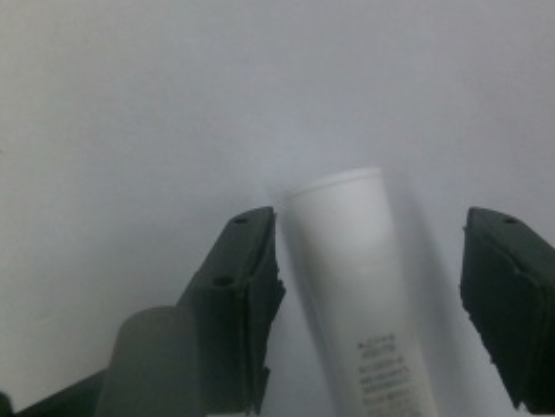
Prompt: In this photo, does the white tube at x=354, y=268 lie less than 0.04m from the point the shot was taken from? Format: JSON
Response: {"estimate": false}

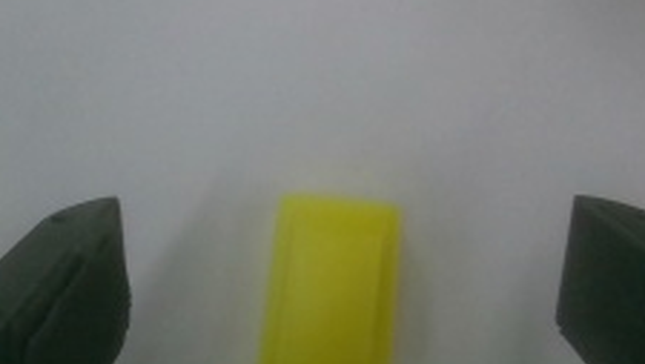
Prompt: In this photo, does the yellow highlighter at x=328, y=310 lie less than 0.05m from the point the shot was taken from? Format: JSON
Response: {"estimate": false}

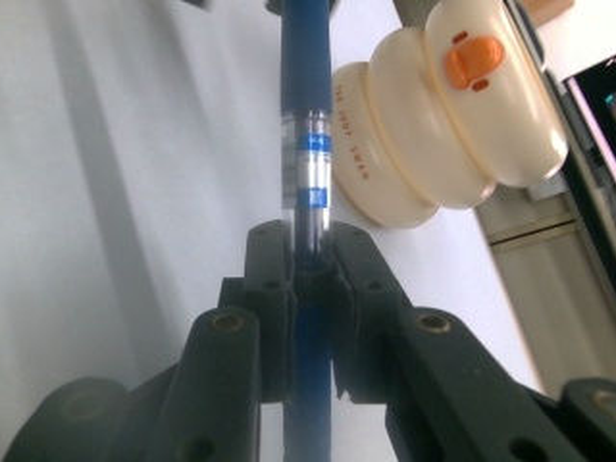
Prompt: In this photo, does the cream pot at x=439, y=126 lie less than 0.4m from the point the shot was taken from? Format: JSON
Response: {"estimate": true}

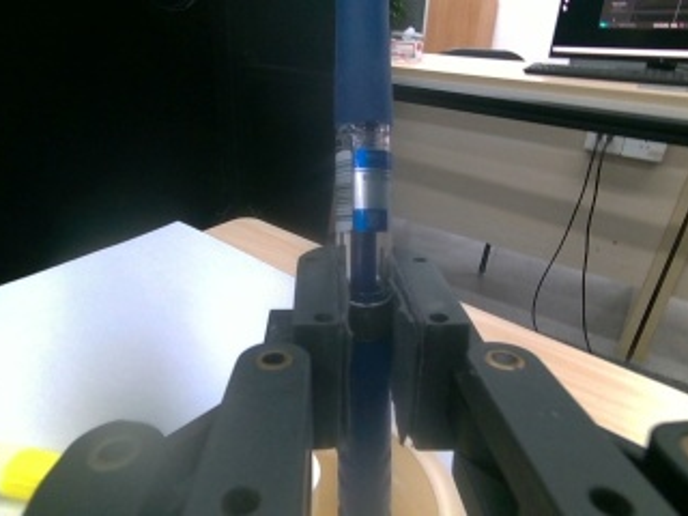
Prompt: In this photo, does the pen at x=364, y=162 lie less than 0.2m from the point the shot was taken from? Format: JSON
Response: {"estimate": true}

